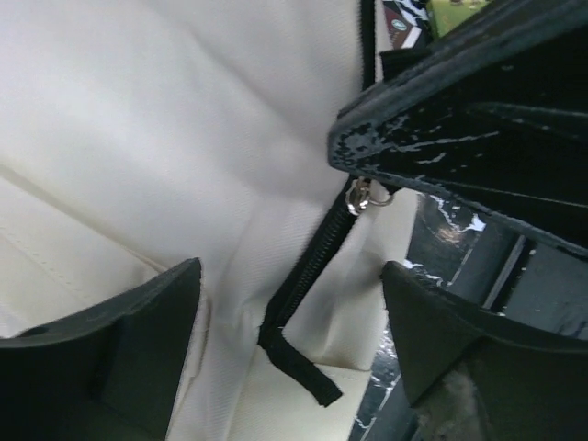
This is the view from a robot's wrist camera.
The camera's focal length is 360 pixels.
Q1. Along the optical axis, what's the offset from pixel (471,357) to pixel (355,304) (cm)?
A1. ~7.0cm.

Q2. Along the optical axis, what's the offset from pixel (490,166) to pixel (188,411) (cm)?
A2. ~8.0cm.

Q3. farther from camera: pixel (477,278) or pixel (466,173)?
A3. Pixel (477,278).

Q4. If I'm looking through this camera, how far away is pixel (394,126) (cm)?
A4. ~7.9cm.

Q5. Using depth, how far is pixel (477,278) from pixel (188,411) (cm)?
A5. ~21.8cm.

